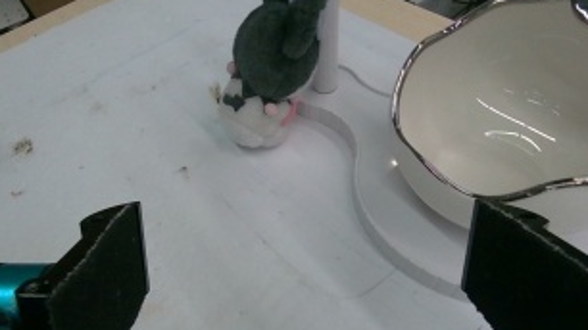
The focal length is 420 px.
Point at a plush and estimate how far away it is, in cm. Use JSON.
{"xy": [277, 45], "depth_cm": 25.7}
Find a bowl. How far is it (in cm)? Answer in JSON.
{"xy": [531, 98], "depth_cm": 25.4}
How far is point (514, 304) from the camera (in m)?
0.085
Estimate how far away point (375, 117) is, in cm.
31.5
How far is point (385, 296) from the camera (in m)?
0.243
